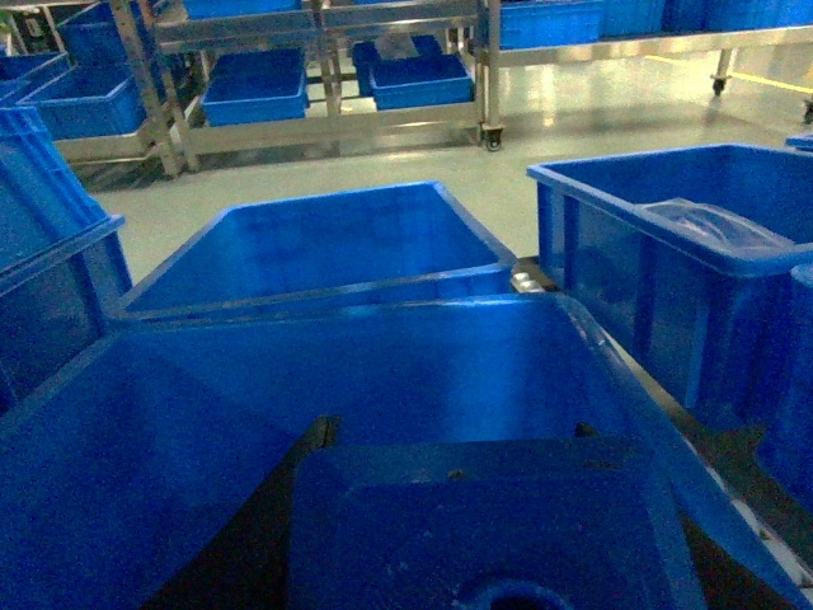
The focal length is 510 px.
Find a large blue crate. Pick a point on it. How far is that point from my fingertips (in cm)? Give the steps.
Where the fingertips would meet: at (461, 432), depth ≈ 10.0 cm
Large blue crate: at (390, 244), depth ≈ 78.7 cm
Forward = object depth - fingertip depth = 78.7 - 10.0 = 68.7 cm
Right of the fingertips ≈ -5.0 cm
Down from the fingertips ≈ -13.4 cm
Total distance = √(forward² + right² + down²) = √(68.7² + (-5.0)² + (-13.4)²) = 70.2 cm
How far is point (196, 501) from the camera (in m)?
0.417
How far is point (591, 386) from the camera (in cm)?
28.7
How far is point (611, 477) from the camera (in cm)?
6.5
